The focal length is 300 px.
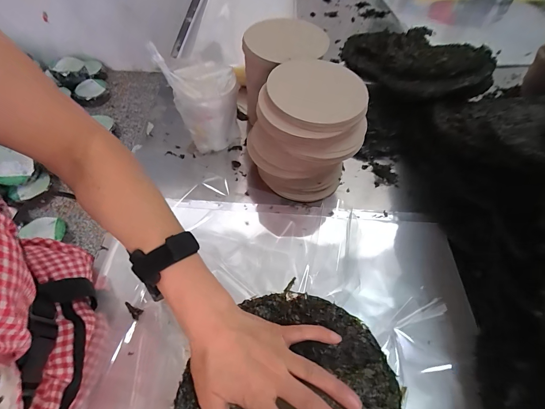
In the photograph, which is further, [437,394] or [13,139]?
[437,394]

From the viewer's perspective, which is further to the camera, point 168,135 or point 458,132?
point 168,135

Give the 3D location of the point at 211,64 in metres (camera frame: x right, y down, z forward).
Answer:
(-0.098, -0.222, 0.476)

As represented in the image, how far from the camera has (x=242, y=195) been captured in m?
0.514

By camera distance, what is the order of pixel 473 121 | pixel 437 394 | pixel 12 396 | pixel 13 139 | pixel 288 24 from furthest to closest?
pixel 288 24 → pixel 473 121 → pixel 437 394 → pixel 13 139 → pixel 12 396

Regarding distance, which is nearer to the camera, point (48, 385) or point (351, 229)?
point (48, 385)

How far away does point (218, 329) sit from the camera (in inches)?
10.85

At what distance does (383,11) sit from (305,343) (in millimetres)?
1048

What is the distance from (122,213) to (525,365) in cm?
44.1

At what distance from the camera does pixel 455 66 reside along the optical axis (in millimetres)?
560

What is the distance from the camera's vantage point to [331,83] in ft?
1.577

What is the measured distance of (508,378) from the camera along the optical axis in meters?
0.316

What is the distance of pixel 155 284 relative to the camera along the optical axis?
0.287m

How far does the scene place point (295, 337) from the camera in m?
0.299

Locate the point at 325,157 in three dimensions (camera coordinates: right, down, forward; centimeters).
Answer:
(7.6, -6.8, 42.5)

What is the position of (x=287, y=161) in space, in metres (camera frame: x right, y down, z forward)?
(0.023, -0.065, 0.453)

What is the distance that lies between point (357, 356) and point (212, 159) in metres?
0.415

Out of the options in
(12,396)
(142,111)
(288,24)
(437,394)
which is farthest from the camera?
(142,111)

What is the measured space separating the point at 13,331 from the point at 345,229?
1.352 ft

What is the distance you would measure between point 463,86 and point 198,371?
619mm

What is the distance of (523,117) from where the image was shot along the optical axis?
0.411 metres

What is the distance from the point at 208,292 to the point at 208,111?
29.5 centimetres

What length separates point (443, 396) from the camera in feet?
1.228
